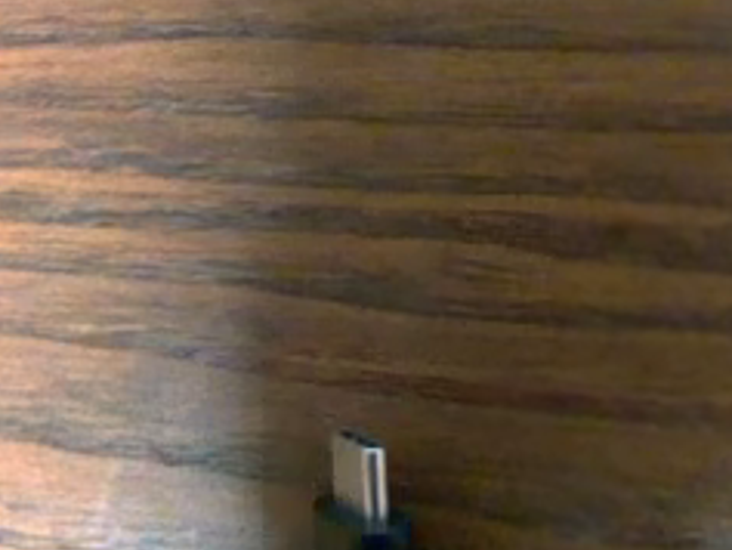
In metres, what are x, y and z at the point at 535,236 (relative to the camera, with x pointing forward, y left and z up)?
(0.092, -0.016, 0.003)

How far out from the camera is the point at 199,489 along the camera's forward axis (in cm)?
10.2

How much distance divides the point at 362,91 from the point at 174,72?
0.019m

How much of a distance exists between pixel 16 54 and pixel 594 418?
0.067 m

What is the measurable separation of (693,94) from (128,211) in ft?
0.179

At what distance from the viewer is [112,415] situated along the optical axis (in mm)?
103

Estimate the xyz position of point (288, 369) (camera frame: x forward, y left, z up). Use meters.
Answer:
(0.099, 0.008, -0.009)

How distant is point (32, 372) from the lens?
105mm

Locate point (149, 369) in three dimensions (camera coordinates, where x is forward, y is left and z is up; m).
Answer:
(0.102, 0.022, -0.010)

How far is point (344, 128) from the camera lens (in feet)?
0.311

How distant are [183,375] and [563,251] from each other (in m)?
0.040

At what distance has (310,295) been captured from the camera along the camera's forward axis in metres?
0.097

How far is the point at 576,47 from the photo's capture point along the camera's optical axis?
0.294ft

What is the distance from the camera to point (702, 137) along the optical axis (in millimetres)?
88

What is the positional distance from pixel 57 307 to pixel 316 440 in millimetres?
30

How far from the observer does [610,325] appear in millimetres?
92

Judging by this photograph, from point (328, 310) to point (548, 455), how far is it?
0.082 feet

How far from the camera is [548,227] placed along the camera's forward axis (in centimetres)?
9.2
